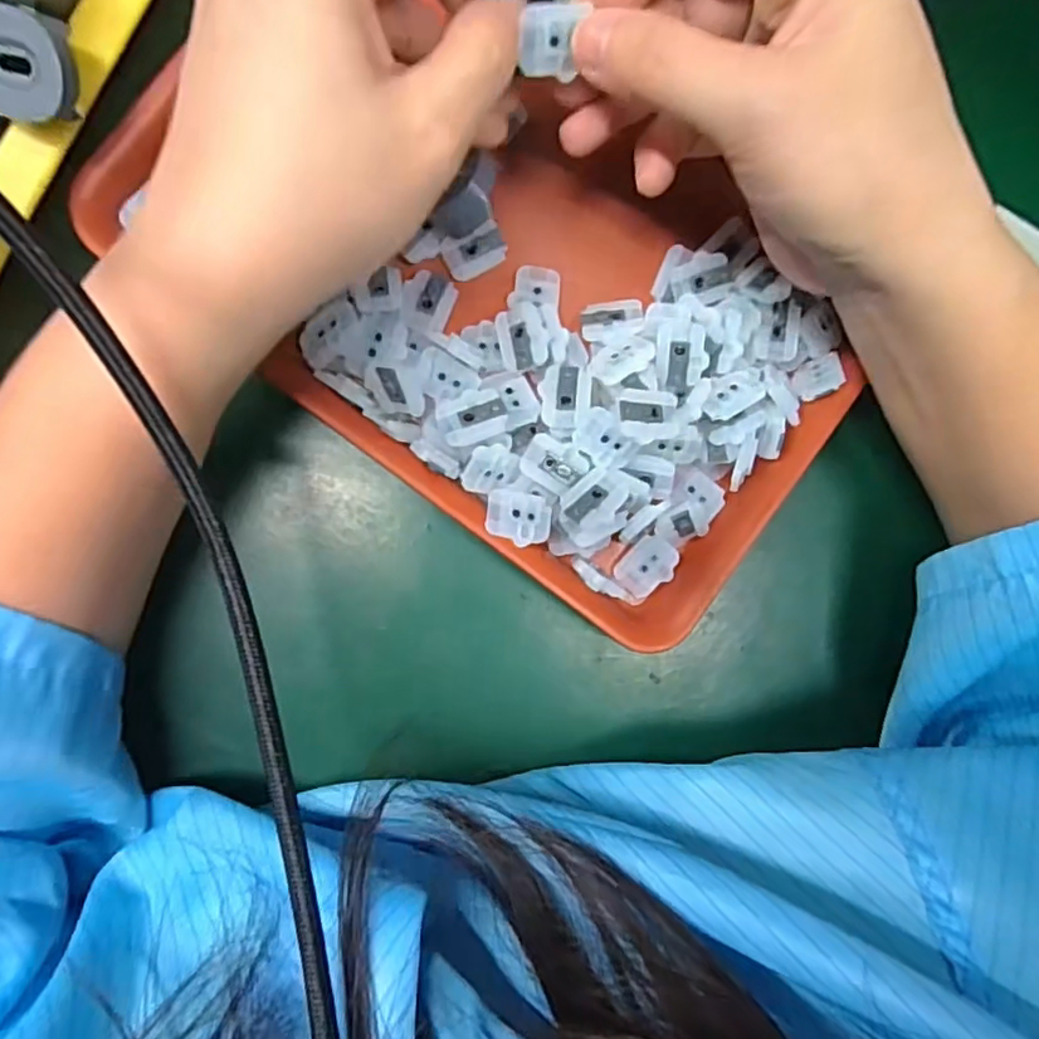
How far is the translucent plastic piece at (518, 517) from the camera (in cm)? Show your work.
Edges: (485, 518), (551, 518)
Actual size ≈ 2.2 cm
Size in pixels = 551 − 485 = 66 px
Focal length ≈ 720 px
Distance from the camera = focal length × actual size / size in pixels = 720 × 2.2 / 66 = 24.0 cm
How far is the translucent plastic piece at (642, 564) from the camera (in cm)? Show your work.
Edges: (623, 589), (671, 543)
Actual size ≈ 2.4 cm
Size in pixels = √((671 − 623)² + (589 − 543)²) = 66 px
Distance from the camera = focal length × actual size / size in pixels = 720 × 2.4 / 66 = 26.2 cm
